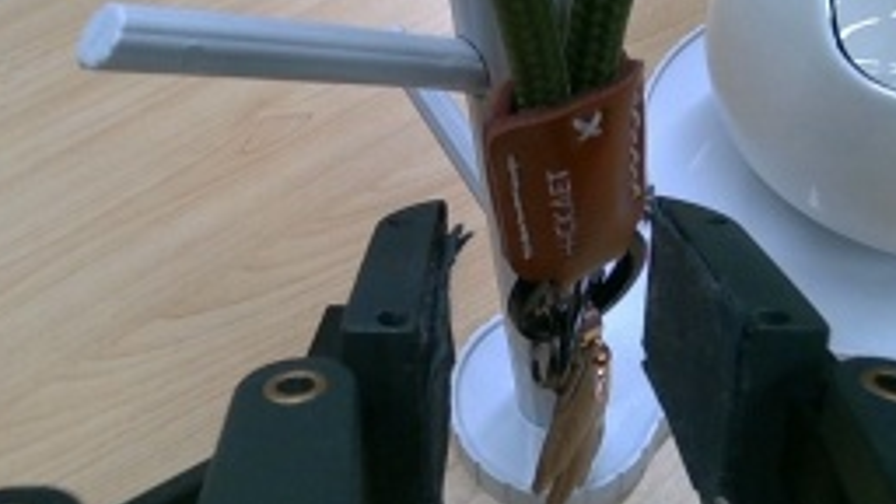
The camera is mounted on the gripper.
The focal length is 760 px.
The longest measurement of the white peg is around 1.6 inches.
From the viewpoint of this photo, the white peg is 3.3 inches away.
